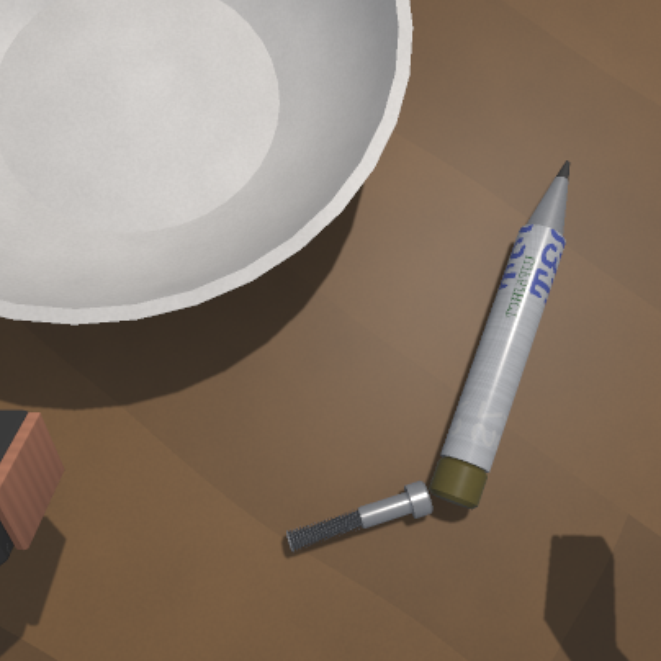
- the marker located at (503, 352) depth (from camera): 15 centimetres.
- depth to the bolt located at (367, 516): 15 centimetres.
- direct distance the marker located at (503, 352)–the bolt located at (367, 516): 5 centimetres.
- the spot at pixel (193, 61) depth (from camera): 18 centimetres.
- the bowl located at (146, 95) depth from viewpoint: 18 centimetres.
- range to the spot at pixel (427, 529): 15 centimetres.
- the spot at pixel (251, 136) distance from viewpoint: 17 centimetres.
- the spot at pixel (429, 130) distance from viewpoint: 18 centimetres.
